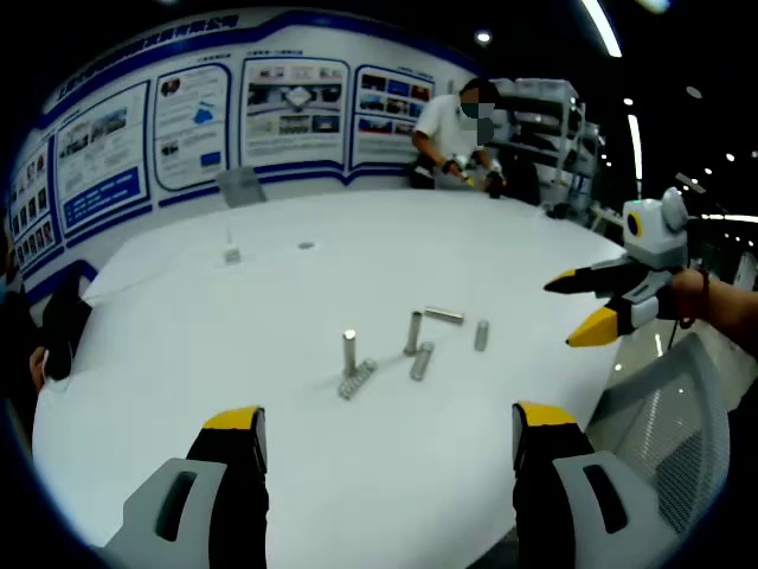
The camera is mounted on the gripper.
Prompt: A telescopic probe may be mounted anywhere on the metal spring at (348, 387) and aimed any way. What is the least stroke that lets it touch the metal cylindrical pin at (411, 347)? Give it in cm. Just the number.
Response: 3.8

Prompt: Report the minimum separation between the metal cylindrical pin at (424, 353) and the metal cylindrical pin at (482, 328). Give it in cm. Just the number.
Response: 5.9

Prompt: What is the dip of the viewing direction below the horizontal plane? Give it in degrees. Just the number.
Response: 31

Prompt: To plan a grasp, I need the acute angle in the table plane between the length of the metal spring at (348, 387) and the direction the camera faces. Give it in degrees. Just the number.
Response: 30

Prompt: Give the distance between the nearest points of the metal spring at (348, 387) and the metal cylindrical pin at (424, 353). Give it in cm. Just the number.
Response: 3.7

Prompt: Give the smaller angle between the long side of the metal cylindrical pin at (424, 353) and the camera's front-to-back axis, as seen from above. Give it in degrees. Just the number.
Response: 22

